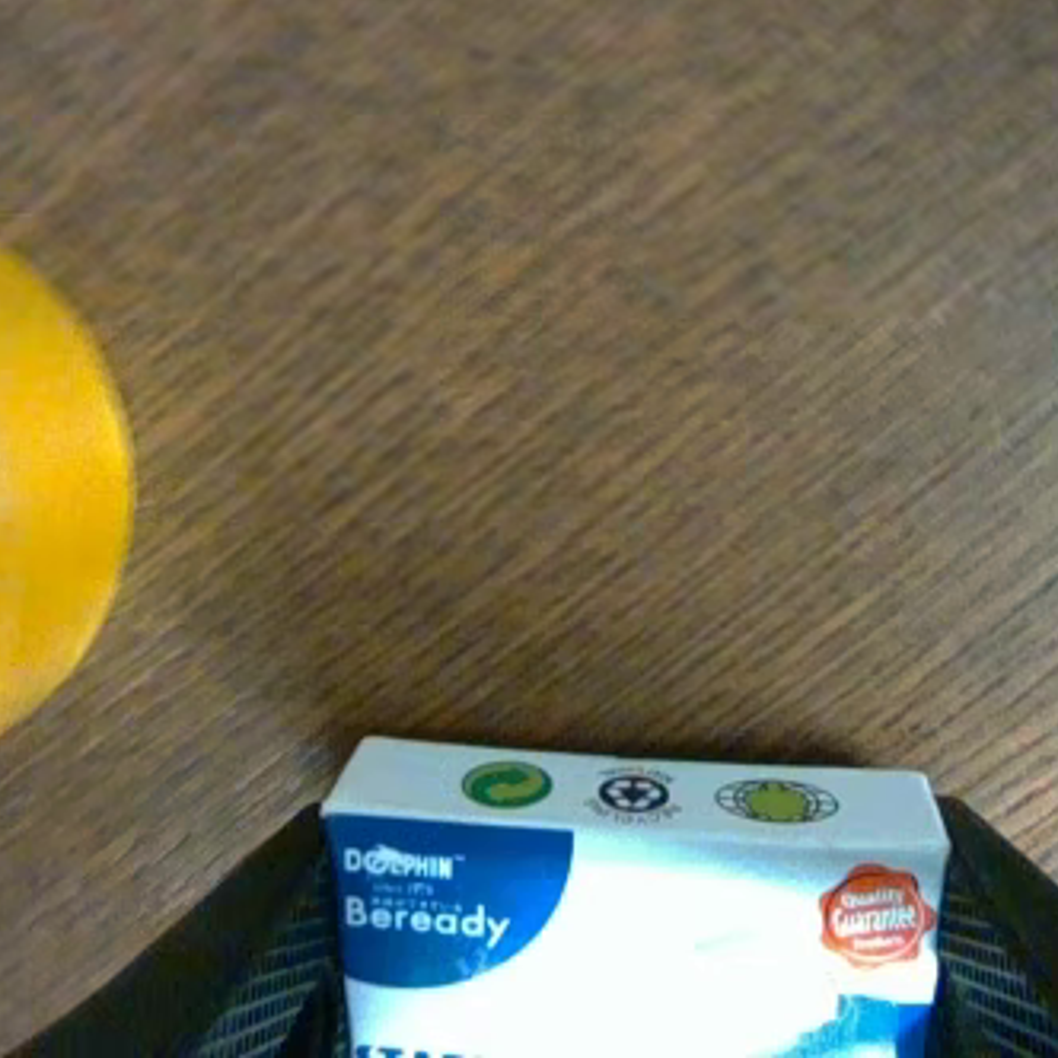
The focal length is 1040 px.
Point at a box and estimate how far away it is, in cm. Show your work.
Location: (603, 903)
Edges: (339, 898), (938, 898)
Size in pixels = 938 - 339 = 599 px
Real size ≈ 4.7 cm
Distance from the camera = focal length * real size / size in pixels = 1040 * 4.7 / 599 = 8.2 cm
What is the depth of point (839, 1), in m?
0.085
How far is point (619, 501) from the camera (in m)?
0.094
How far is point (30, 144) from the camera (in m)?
0.088
